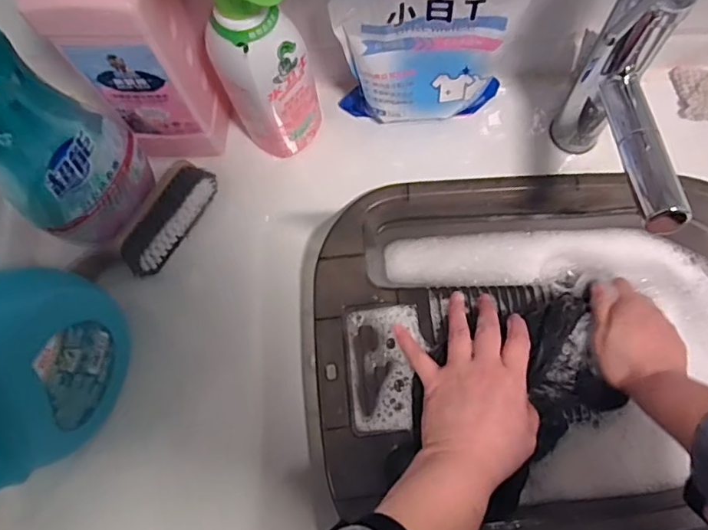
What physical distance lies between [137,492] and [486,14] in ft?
1.567

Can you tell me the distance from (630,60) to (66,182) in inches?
16.72

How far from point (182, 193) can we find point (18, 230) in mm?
142

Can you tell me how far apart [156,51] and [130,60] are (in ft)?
0.072

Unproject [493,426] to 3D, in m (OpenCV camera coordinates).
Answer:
(0.107, 0.123, 0.414)

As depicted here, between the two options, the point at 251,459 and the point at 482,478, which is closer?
the point at 482,478

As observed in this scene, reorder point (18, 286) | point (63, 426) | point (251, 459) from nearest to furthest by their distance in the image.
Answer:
point (18, 286), point (63, 426), point (251, 459)

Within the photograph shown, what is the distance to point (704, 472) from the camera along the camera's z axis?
367 millimetres

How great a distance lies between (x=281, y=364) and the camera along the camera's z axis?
507 mm

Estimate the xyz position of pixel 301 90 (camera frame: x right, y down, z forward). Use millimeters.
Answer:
(-43, -148, 458)

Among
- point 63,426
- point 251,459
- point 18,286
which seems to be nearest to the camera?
point 18,286

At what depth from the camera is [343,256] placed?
498mm

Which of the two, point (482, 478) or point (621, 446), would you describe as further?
point (621, 446)

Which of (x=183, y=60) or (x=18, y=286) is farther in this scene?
(x=183, y=60)

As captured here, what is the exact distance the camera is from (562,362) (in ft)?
1.636

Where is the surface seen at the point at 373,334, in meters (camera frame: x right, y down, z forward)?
(0.019, 0.062, 0.494)

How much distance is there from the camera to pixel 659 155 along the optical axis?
0.355 metres

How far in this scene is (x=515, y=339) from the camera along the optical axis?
0.467 metres

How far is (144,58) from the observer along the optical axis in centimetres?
39.1

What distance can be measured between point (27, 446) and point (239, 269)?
201mm

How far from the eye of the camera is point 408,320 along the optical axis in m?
0.490

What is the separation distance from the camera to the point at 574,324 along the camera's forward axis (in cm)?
48.8

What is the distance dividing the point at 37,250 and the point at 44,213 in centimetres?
10.3
